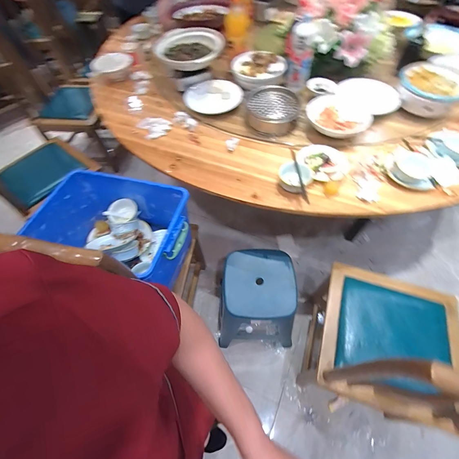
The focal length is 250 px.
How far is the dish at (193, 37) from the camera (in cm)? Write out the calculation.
Edge pixels: (152, 47), (225, 46)
Actual span ≈ 32.5 cm
Span in the image = √((225 - 152)² + (47 - 46)²) = 73 px
Distance = focal length × actual span / span in the image = 250 × 32.5 / 73 = 111.3 cm
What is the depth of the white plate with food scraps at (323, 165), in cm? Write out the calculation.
Edge pixels: (298, 161), (348, 161)
Actual span ≈ 18.1 cm
Span in the image = 348 - 298 = 50 px
Distance = focal length × actual span / span in the image = 250 × 18.1 / 50 = 90.5 cm
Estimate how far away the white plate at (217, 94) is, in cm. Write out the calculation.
Edge pixels: (185, 104), (242, 90)
Actual span ≈ 26.4 cm
Span in the image = √((242 - 185)² + (104 - 90)²) = 59 px
Distance = focal length × actual span / span in the image = 250 × 26.4 / 59 = 111.9 cm
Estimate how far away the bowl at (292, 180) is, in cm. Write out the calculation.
Edge pixels: (278, 177), (312, 177)
Actual span ≈ 11.9 cm
Span in the image = 312 - 278 = 34 px
Distance = focal length × actual span / span in the image = 250 × 11.9 / 34 = 87.5 cm
